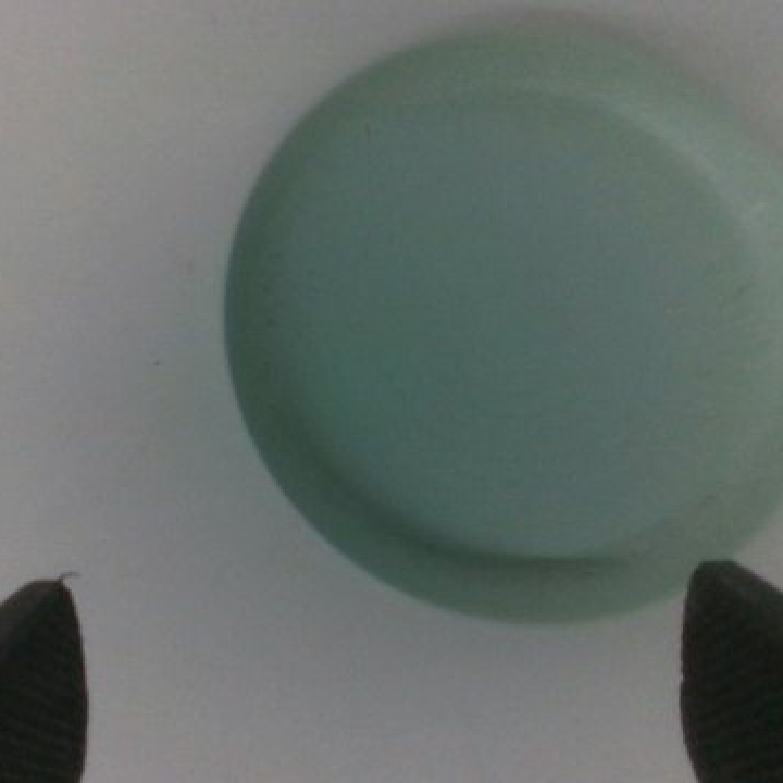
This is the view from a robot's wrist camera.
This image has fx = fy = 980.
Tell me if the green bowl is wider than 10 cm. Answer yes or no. Yes
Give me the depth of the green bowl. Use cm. 32.7 cm
